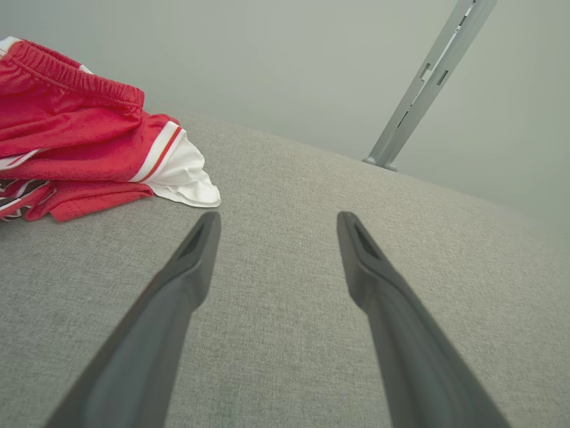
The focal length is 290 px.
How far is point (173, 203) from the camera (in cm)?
26.4
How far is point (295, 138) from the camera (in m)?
0.770
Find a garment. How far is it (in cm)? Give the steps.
Position in the image: (27, 149)
Edge pixels: (20, 39), (52, 216)
Apparent span = √((52 - 20)² + (216 - 39)²) = 180 px
Physical span ≈ 12.2 cm
Depth = focal length × physical span / apparent span = 290 × 12.2 / 180 = 19.7 cm
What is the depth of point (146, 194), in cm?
25.5
